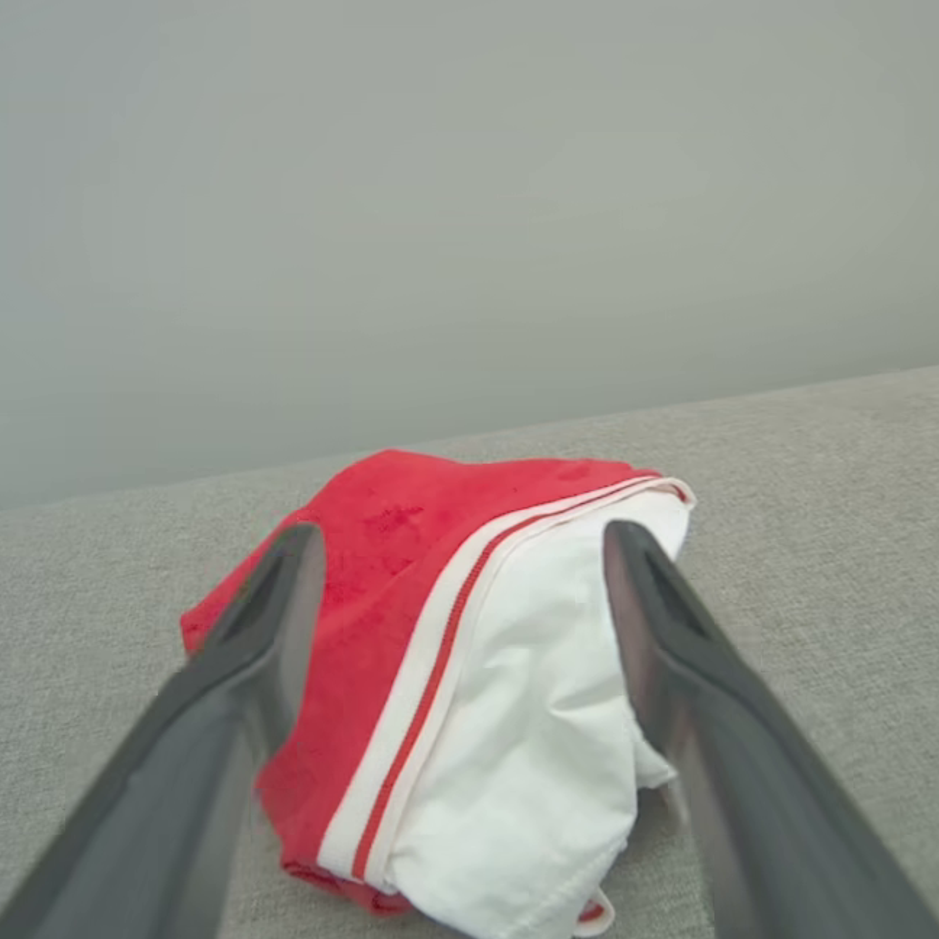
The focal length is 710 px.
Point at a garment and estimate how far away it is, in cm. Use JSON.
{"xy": [458, 770], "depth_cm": 16.7}
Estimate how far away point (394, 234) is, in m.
0.534
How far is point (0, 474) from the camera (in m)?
0.637
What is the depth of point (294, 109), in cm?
47.8
